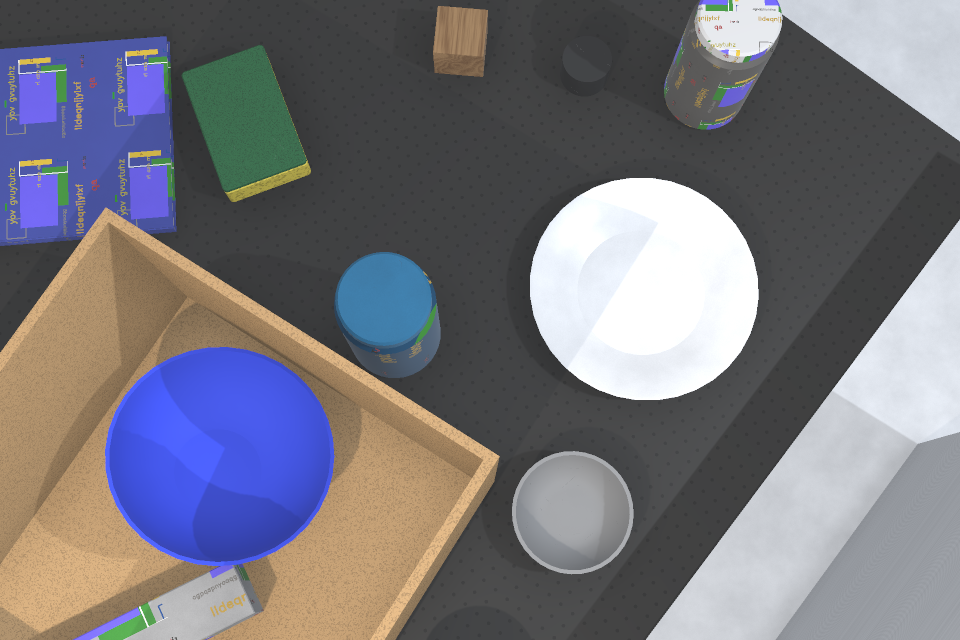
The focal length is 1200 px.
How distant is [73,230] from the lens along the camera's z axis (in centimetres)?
98.7

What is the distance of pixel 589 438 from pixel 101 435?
39.1cm

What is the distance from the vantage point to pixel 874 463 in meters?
1.752

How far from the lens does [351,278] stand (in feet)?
2.796

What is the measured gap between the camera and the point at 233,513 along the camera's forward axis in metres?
0.933

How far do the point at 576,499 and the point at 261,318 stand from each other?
1.055ft

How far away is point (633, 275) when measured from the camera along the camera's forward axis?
98.9cm

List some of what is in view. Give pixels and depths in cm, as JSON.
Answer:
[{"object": "plate", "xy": [644, 289], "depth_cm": 98.6}]

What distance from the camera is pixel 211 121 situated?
984mm

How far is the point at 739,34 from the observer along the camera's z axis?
0.876m

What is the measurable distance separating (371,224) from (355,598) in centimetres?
30.4

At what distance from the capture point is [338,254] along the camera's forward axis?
3.267ft

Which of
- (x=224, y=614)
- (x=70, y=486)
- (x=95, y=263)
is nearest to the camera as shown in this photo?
(x=95, y=263)

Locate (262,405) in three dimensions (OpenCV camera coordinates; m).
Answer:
(-0.173, 0.068, 0.954)

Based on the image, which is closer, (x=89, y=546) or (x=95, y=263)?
(x=95, y=263)

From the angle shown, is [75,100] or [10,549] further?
[75,100]

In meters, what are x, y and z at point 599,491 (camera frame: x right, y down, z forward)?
(0.095, 0.136, 0.950)

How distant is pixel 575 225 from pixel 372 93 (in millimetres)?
210
